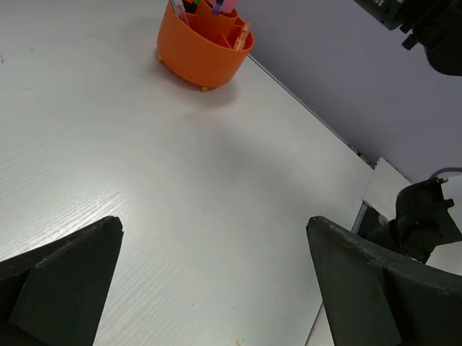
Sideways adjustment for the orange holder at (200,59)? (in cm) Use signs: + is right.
-3.3
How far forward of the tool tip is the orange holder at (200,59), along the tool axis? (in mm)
375
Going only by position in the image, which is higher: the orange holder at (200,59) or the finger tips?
the orange holder at (200,59)
